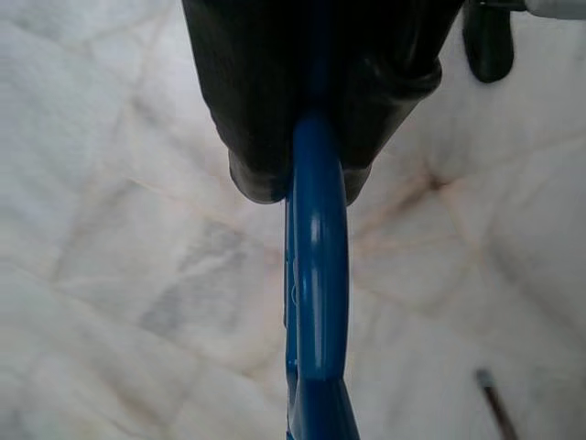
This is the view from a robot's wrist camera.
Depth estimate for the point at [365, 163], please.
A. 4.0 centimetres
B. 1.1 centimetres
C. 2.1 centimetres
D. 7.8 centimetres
D. 7.8 centimetres

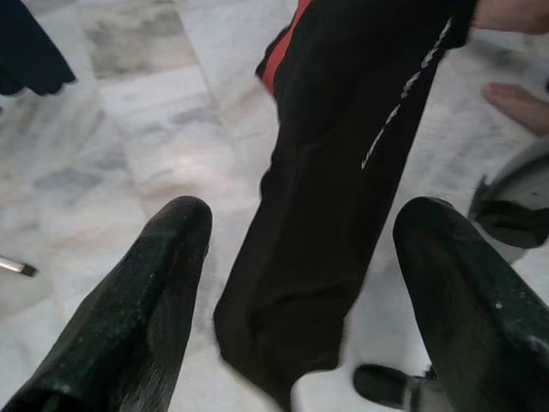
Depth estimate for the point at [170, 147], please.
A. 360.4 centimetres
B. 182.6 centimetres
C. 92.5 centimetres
C. 92.5 centimetres

